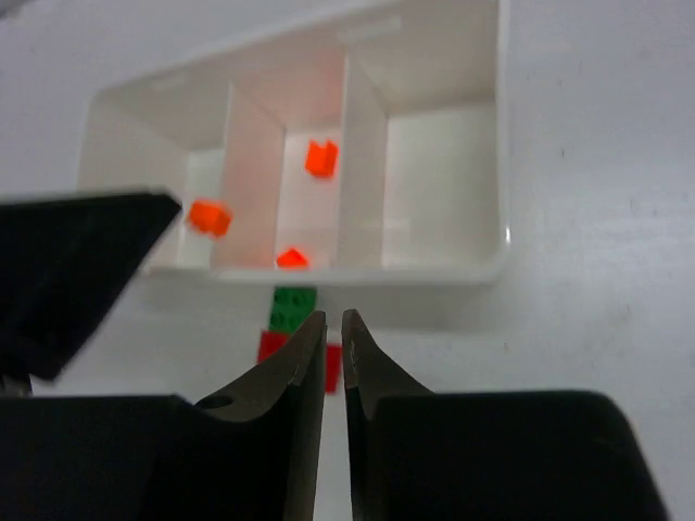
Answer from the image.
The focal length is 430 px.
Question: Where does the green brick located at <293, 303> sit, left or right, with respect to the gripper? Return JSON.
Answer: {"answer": "left"}

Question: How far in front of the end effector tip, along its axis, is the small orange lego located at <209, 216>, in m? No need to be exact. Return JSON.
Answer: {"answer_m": 0.07}

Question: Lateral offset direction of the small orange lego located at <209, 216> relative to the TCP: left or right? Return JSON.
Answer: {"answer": "left"}

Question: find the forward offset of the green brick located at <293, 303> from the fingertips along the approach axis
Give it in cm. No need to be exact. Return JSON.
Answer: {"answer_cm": 9}

